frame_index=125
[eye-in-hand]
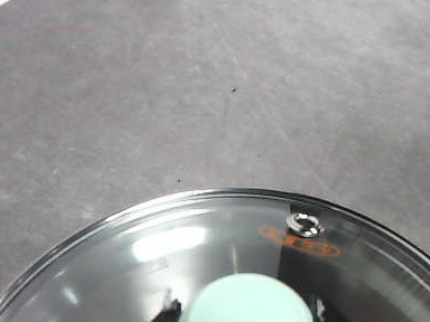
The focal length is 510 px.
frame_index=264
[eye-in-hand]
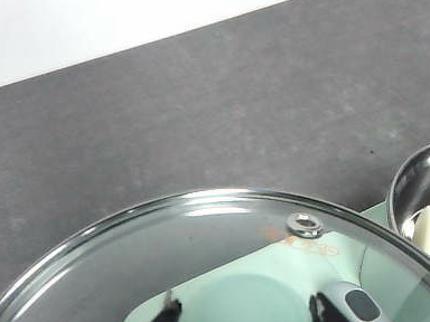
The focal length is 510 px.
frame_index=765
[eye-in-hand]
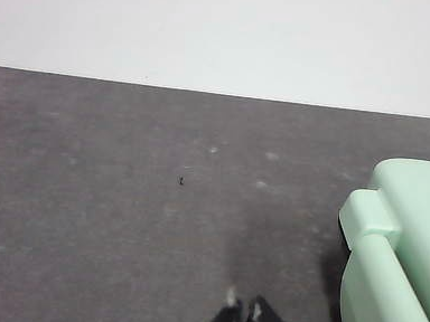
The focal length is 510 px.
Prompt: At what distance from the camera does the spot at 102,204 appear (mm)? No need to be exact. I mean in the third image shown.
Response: 425

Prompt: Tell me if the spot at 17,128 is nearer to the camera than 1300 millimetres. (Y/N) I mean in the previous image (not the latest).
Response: Y

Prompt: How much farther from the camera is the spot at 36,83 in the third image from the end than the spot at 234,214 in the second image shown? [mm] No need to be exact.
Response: 298

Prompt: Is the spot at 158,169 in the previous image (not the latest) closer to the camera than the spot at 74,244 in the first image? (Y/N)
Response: N

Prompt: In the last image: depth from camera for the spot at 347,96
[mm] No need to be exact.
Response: 726

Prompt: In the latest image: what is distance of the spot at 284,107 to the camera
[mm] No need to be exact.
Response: 704

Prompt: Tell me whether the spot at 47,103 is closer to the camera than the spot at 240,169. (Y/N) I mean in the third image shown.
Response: N

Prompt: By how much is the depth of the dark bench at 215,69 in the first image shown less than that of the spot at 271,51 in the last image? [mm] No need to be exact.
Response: 202

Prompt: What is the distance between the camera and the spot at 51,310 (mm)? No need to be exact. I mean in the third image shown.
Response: 309

